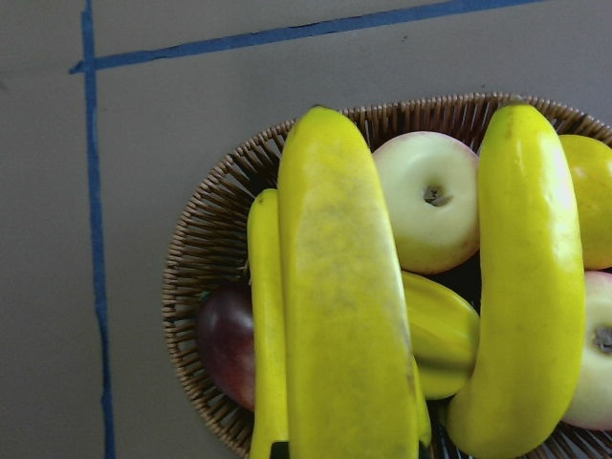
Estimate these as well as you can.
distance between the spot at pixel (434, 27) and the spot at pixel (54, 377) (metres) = 0.381
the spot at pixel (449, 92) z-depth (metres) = 0.310
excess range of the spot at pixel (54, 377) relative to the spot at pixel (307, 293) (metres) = 0.214
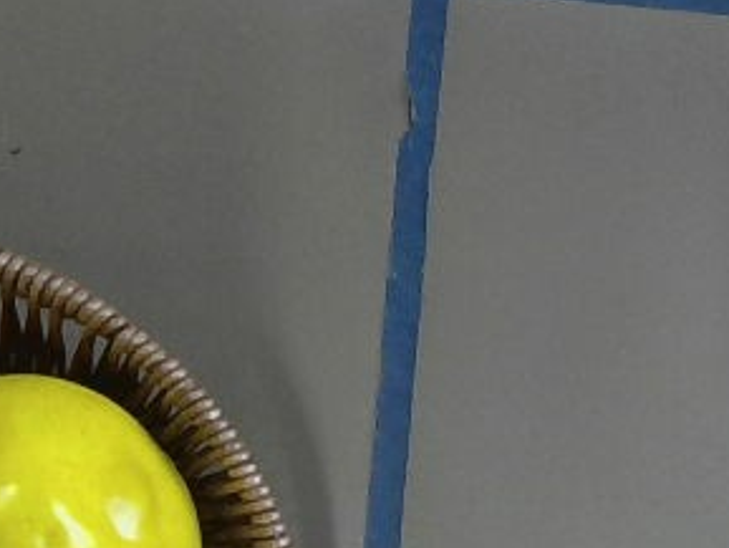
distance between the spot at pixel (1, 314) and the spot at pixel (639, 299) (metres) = 0.168
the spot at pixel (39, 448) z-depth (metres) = 0.260
